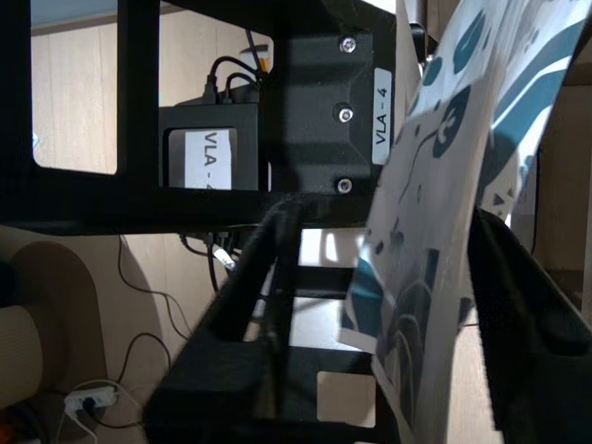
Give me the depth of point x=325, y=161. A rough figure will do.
Approximately 19 cm.
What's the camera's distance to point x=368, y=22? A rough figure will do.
Point x=368, y=22 sits about 18 cm away.
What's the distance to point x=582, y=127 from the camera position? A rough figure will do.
Somewhere near 92 cm.
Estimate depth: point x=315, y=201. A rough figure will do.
It's roughly 17 cm from the lens.
